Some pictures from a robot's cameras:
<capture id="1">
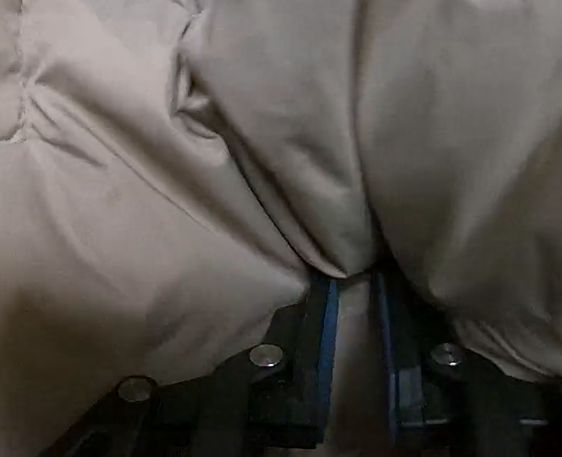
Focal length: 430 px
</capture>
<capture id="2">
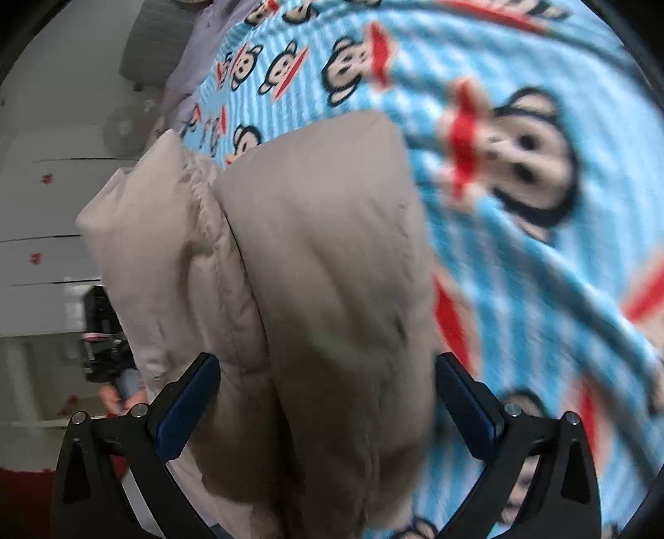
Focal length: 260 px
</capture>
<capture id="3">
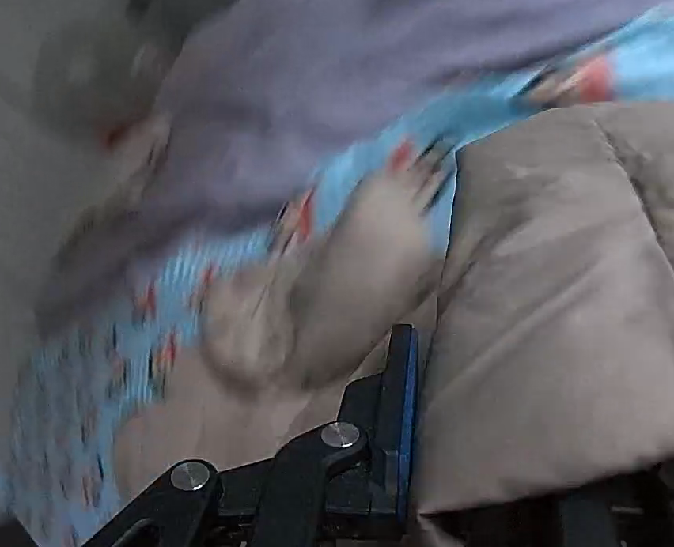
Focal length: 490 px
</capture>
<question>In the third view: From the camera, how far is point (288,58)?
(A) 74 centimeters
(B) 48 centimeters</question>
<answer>(A) 74 centimeters</answer>
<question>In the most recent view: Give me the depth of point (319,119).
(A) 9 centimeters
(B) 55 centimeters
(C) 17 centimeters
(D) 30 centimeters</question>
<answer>(B) 55 centimeters</answer>
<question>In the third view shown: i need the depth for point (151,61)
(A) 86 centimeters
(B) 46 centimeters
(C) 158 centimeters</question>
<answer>(C) 158 centimeters</answer>
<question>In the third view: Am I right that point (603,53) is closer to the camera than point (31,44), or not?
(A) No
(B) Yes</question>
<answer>(B) Yes</answer>
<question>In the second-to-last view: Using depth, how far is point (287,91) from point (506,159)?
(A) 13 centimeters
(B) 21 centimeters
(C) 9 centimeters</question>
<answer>(B) 21 centimeters</answer>
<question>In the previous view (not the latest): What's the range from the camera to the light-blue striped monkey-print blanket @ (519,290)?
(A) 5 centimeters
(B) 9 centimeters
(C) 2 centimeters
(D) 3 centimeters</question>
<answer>(B) 9 centimeters</answer>
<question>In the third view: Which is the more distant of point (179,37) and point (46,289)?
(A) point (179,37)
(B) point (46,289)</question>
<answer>(A) point (179,37)</answer>
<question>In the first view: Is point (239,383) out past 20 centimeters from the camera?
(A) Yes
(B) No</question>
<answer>(B) No</answer>
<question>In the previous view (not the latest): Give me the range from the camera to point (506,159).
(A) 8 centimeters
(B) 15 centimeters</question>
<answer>(A) 8 centimeters</answer>
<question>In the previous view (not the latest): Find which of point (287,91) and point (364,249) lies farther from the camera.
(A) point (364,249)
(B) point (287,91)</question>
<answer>(B) point (287,91)</answer>
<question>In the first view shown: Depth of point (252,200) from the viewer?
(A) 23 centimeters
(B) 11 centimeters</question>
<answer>(B) 11 centimeters</answer>
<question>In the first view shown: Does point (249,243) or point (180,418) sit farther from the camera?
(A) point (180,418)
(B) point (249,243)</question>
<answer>(B) point (249,243)</answer>
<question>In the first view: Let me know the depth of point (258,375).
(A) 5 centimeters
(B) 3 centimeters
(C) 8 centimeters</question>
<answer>(C) 8 centimeters</answer>
